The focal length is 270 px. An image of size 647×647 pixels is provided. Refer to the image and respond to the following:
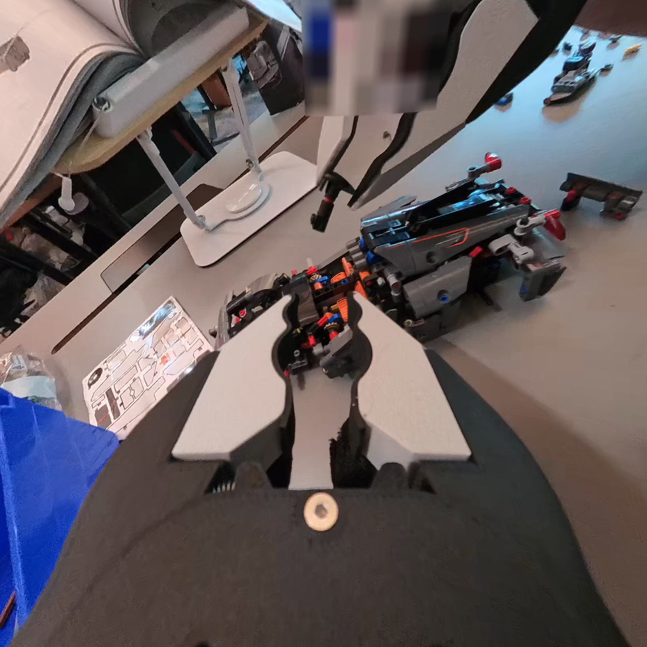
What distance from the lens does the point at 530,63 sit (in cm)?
11.8

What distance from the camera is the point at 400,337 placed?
0.100 meters

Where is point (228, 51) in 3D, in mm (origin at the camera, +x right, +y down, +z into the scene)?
(-104, -301, 299)

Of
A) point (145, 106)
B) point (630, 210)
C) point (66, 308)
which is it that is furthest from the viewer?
point (66, 308)

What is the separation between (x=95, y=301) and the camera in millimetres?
441

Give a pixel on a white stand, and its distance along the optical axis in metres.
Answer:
(245, 210), 0.402 metres

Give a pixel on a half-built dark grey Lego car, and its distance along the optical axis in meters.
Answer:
(437,245), 0.182 meters

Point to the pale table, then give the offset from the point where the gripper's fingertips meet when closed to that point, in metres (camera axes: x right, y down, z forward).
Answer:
[525,385], offset (0.128, 0.055, 0.020)

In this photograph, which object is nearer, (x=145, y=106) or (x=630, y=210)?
(x=630, y=210)

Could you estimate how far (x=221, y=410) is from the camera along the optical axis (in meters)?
0.072

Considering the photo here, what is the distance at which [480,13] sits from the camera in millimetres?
109

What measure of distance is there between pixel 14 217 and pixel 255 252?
4.761 feet

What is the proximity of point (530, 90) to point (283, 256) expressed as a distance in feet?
1.153

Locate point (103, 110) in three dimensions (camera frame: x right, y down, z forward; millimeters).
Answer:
(-187, -181, 231)

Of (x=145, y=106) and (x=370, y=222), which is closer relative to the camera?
(x=370, y=222)

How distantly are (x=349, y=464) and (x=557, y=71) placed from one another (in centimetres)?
49.0

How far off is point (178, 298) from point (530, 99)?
48.8 cm

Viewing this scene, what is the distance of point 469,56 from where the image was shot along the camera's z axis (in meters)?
0.115

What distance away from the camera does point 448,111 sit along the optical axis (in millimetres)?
124

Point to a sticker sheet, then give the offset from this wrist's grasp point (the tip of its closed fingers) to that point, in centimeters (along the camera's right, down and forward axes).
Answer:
(140,367), offset (-21.2, 6.7, 16.2)

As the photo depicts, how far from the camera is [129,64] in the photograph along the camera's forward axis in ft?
0.789

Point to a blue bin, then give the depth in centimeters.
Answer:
(35,490), 15.1 centimeters
